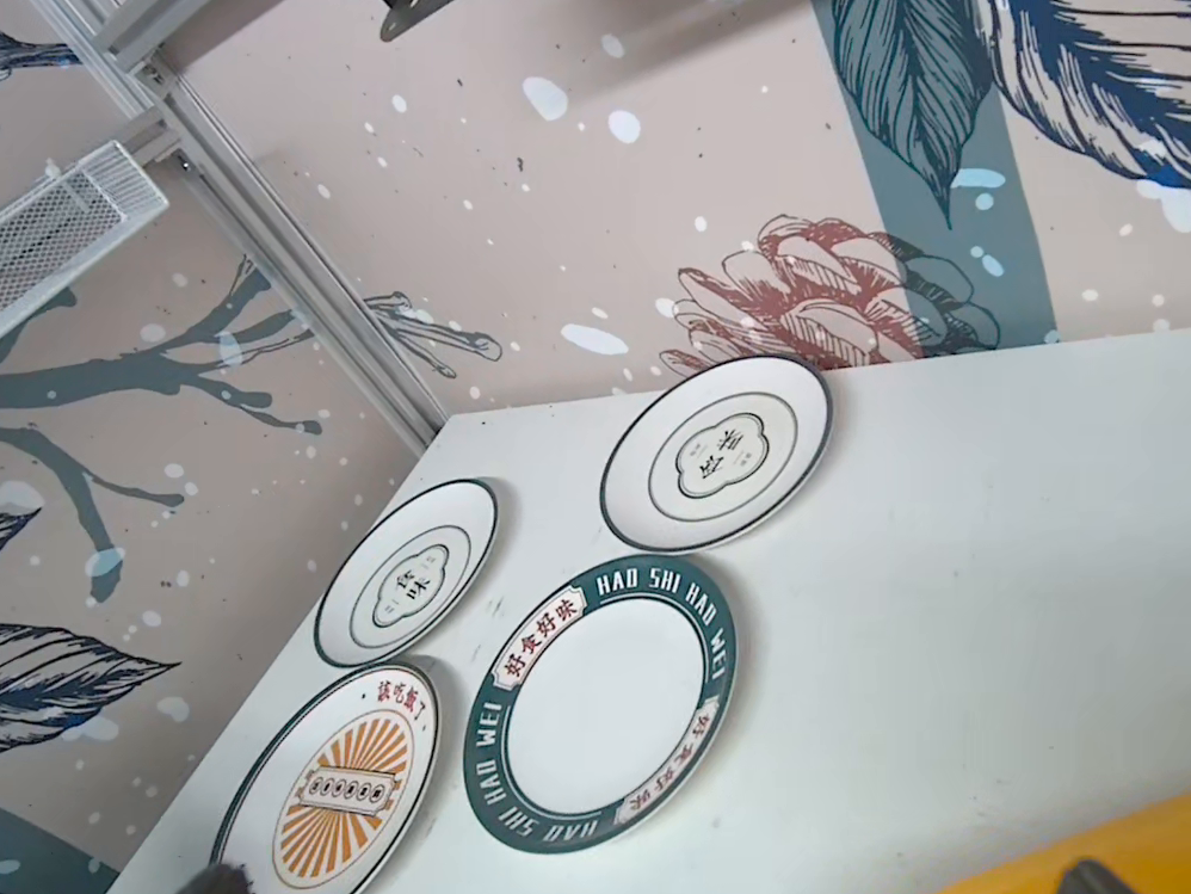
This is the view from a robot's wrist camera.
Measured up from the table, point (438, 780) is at 0.000 m.
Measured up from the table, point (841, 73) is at 0.182 m.
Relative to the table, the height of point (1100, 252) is 0.042 m.
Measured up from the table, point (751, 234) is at 0.102 m.
